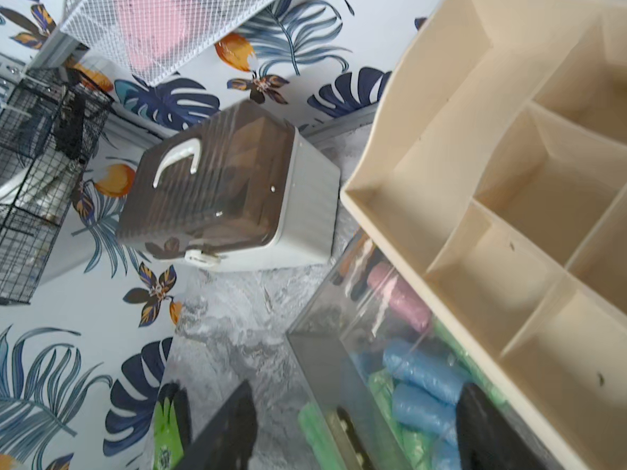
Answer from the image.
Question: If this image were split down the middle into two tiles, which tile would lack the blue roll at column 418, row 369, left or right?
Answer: Left

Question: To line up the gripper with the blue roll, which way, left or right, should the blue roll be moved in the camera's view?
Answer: Left

